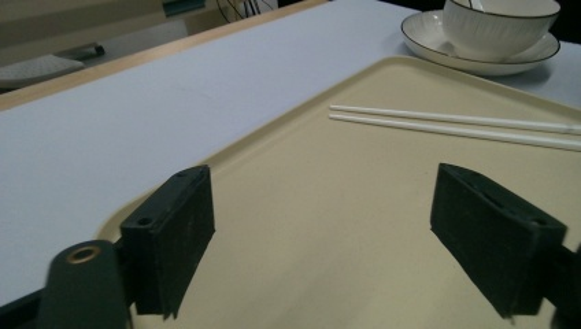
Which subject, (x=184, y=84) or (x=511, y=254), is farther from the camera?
(x=184, y=84)

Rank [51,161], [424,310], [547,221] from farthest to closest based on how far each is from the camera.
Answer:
1. [51,161]
2. [424,310]
3. [547,221]

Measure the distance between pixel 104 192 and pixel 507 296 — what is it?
0.822 ft

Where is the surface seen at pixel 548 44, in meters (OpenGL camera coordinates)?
(0.305, 0.142, -0.349)

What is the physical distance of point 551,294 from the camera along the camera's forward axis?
0.06 m

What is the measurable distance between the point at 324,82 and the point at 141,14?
120.7 centimetres

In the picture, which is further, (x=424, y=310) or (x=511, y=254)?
(x=424, y=310)

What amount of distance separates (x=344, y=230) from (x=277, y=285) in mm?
57

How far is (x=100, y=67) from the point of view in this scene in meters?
0.42

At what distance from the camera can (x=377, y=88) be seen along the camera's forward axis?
33.0 centimetres

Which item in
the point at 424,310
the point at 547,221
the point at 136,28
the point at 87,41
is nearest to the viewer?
the point at 547,221

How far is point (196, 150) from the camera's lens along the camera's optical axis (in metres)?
0.26

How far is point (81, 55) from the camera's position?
163.4cm

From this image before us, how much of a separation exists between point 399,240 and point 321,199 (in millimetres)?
59

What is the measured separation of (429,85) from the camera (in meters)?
0.33

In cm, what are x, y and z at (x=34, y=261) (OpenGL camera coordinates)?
(-16.1, -6.1, -18.6)

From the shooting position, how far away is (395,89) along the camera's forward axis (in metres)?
0.33

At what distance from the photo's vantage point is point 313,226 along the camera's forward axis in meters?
0.20

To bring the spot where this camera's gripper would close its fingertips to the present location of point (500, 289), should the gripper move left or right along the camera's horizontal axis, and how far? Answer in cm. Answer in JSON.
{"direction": "right", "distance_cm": 4.0}

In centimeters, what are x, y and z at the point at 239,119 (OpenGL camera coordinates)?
(-5.1, 4.4, -29.3)

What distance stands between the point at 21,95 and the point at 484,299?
525 millimetres

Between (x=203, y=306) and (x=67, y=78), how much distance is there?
404 millimetres

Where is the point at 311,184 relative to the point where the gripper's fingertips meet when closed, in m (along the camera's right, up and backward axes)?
(0.007, -0.008, -0.115)

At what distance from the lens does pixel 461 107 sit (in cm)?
30.1

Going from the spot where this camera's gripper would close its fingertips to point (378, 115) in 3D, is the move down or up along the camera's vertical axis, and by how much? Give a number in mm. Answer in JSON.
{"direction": "up", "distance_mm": 56}

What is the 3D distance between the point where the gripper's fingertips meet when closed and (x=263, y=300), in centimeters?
9.0

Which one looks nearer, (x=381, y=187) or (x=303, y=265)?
(x=303, y=265)
